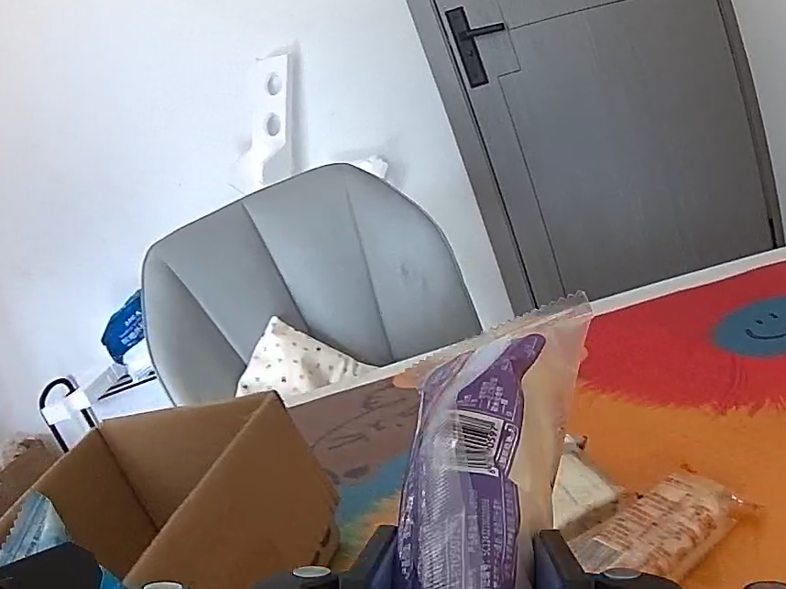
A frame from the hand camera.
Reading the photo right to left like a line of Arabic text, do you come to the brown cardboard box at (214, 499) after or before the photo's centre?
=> After.
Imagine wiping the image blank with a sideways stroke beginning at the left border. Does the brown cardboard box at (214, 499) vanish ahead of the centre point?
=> Yes.
